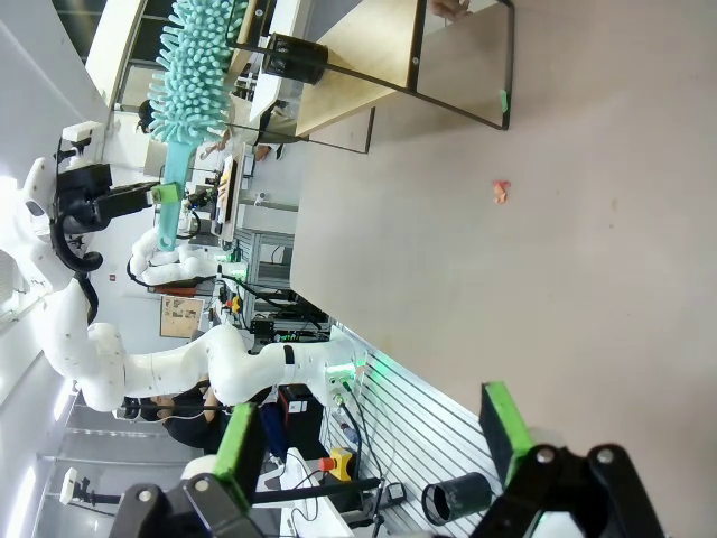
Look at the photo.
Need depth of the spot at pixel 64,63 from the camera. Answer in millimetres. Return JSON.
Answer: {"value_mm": 2673}
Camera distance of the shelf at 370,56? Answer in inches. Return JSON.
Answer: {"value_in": 19.4}
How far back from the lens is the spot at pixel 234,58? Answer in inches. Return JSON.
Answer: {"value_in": 15.3}
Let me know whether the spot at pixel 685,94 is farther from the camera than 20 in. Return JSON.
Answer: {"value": false}
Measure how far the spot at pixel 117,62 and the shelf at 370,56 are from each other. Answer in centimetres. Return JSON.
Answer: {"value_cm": 568.2}
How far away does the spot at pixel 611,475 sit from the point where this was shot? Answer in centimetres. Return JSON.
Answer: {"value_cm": 7.8}
